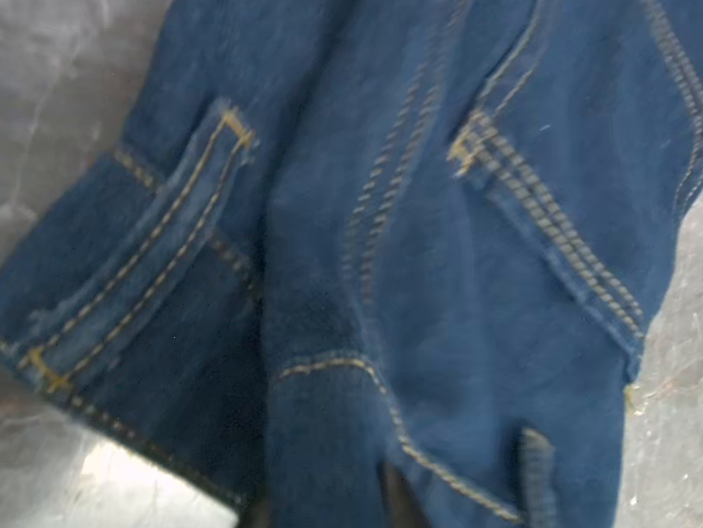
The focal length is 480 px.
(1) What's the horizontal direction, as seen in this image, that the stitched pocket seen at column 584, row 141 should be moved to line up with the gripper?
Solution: left
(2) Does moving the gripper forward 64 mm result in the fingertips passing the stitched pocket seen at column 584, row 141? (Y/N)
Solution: N
